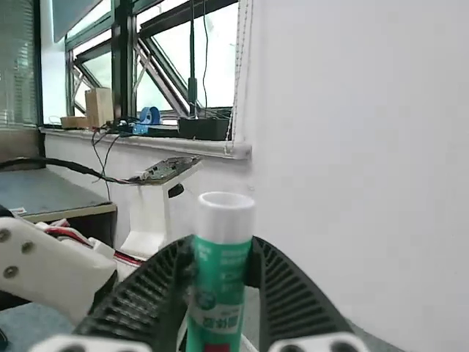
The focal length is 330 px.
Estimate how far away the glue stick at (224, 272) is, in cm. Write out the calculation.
Real size ≈ 1.7 cm
Edges: (196, 270), (244, 275)
Apparent size = √((244 - 196)² + (275 - 270)²) = 48 px
Depth = focal length · real size / apparent size = 330 · 1.7 / 48 = 11.7 cm
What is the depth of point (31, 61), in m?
1.789
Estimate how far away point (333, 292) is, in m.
0.554
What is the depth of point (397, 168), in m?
0.466
